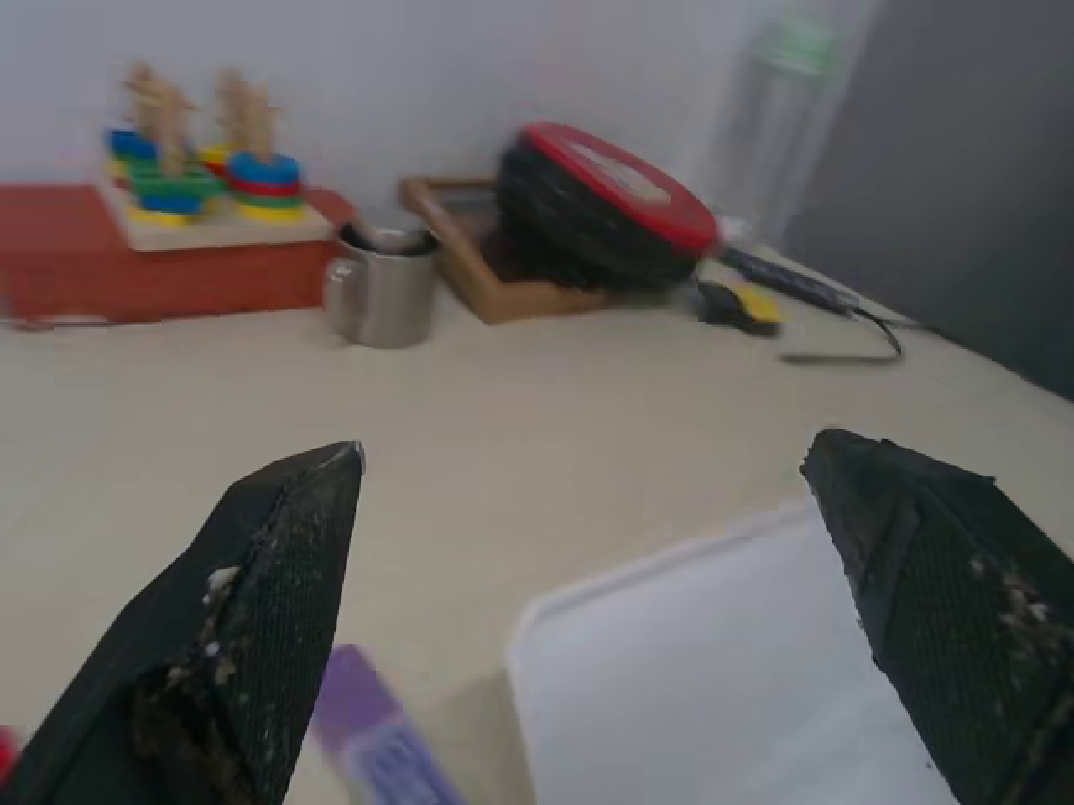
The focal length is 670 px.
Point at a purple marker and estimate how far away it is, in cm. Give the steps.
Position in the image: (378, 738)
Edges: (336, 766), (408, 720)
Size in pixels = √((408 - 336)² + (766 - 720)²) = 85 px
Actual size ≈ 2.7 cm
Depth = focal length · actual size / size in pixels = 670 · 2.7 / 85 = 21.3 cm
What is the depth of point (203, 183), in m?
0.433
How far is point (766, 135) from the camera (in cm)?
88.9
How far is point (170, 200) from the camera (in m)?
0.427
